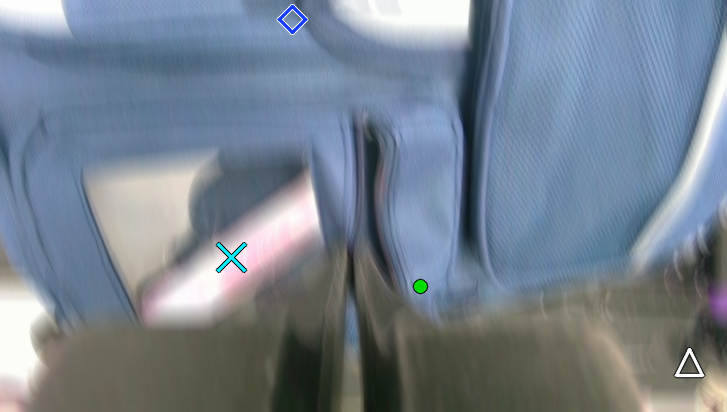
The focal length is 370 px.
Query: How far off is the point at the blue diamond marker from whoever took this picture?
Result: About 14.0 centimeters.
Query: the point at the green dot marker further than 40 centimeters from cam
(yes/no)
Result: No
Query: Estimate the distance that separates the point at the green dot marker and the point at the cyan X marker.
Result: Close to 9.2 centimeters.
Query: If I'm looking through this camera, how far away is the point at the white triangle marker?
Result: Looks like 41.0 centimeters.
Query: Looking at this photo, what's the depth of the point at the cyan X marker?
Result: It's about 15.9 centimeters away.
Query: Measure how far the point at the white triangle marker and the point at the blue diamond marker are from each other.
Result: Best guess: 53.9 centimeters.
